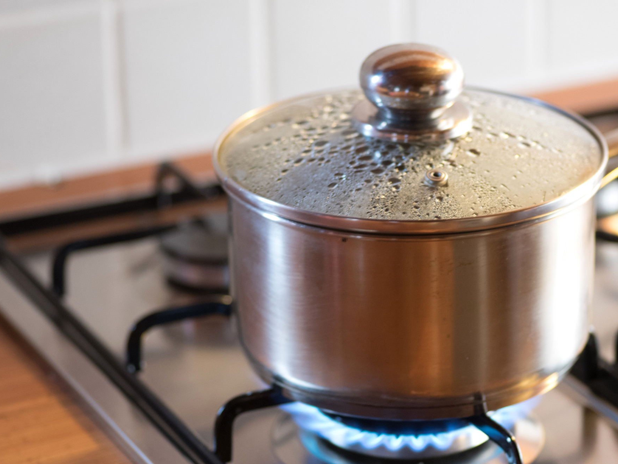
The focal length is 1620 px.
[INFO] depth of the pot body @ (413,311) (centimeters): 68
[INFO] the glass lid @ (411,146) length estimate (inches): 7
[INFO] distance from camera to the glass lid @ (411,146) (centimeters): 72
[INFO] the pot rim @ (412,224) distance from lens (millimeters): 667
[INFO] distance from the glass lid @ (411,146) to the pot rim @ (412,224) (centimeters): 7
